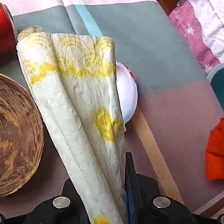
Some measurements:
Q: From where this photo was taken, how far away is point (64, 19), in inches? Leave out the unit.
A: 10.2
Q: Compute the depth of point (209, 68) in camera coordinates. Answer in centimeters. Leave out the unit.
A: 66.2
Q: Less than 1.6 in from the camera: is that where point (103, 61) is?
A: No.
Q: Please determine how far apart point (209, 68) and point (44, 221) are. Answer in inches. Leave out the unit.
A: 27.9
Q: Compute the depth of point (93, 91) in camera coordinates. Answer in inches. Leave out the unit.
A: 3.8
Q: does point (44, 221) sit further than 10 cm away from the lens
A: No.
